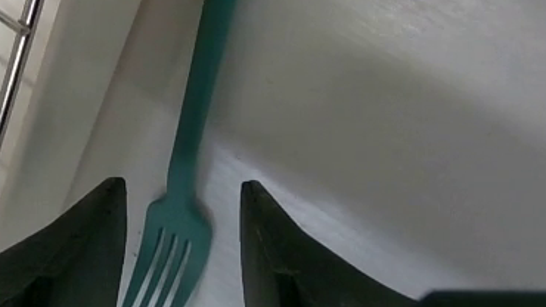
The fork is located 3.7 cm from the end effector's fingertips.
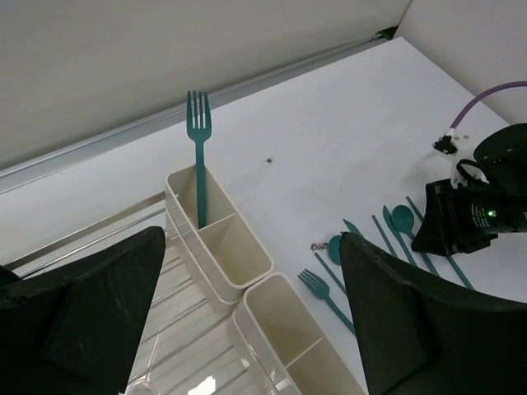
The spoon @ <403, 218> is located 44.4 cm from the end effector's fingertips.
